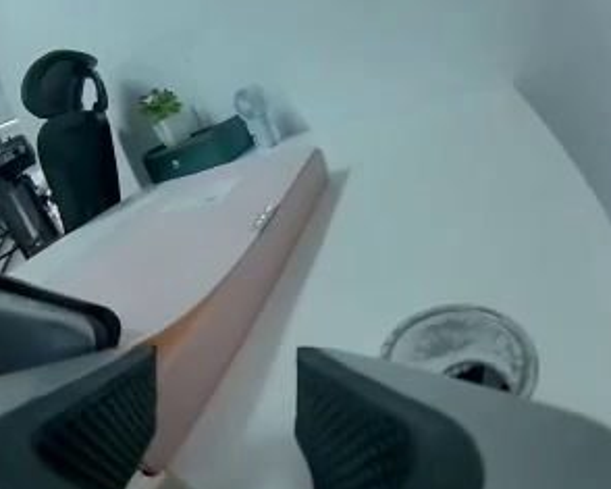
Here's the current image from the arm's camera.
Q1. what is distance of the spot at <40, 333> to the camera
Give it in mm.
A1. Around 83 millimeters.

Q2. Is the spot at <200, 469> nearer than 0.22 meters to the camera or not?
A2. yes

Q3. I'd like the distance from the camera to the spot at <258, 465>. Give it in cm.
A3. Maybe 12.2 centimeters.

